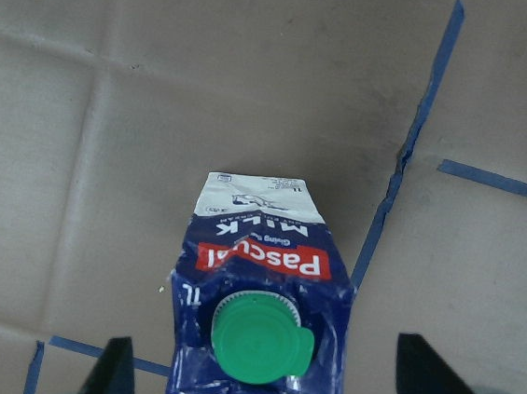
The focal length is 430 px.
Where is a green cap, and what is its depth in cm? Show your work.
Location: (260, 345)
Endpoints: (212, 337), (313, 337)
Apparent span = 313 - 212 = 101 px
Actual span ≈ 3.6 cm
Distance = focal length · actual span / apparent span = 430 · 3.6 / 101 = 15.3 cm
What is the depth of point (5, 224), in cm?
35.1
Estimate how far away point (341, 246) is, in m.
0.35
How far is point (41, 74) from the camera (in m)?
0.32
